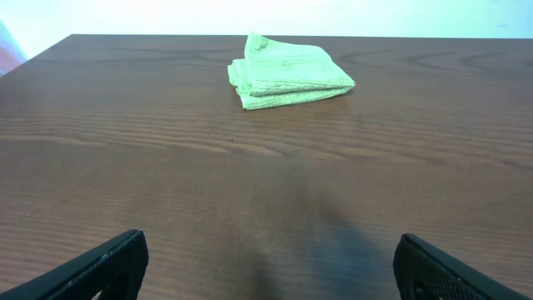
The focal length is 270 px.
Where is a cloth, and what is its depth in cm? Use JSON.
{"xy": [286, 74], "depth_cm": 37.3}
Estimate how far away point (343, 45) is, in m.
0.519
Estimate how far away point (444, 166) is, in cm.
29.1
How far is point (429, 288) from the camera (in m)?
0.077
